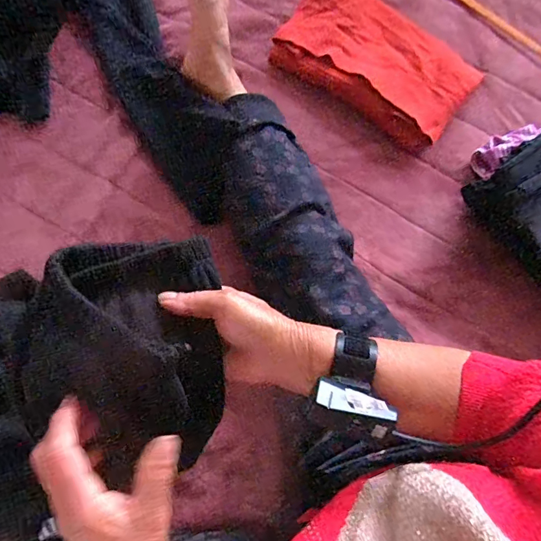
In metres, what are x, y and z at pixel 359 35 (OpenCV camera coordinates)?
(0.145, -0.377, 0.743)

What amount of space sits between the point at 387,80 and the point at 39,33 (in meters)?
0.557

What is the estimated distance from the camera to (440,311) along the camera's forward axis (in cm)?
64.8

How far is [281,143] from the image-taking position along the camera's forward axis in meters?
0.638

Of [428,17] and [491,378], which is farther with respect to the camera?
[428,17]

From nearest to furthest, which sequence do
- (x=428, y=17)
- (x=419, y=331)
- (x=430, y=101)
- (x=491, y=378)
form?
(x=491, y=378) < (x=419, y=331) < (x=430, y=101) < (x=428, y=17)

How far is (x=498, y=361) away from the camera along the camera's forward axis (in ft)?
1.143

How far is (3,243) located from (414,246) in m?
0.612

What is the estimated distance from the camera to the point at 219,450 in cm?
55.1

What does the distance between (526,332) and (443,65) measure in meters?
0.436

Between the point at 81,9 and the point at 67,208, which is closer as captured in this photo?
the point at 67,208

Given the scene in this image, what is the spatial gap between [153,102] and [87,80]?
11.9 centimetres

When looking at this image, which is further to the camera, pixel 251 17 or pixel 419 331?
pixel 251 17

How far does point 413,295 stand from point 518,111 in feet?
1.207

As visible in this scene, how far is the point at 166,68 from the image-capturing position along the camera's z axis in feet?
2.386

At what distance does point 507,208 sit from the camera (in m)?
0.637

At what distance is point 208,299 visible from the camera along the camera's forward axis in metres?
0.361

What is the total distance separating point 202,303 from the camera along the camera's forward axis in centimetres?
36.4

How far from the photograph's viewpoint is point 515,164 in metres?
0.615

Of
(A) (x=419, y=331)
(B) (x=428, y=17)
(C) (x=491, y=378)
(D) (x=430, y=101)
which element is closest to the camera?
(C) (x=491, y=378)

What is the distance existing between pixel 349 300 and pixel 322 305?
3.2 centimetres

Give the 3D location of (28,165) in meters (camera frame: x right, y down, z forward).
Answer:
(-0.372, -0.159, 0.689)

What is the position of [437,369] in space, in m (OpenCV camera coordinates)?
(0.140, 0.084, 0.358)
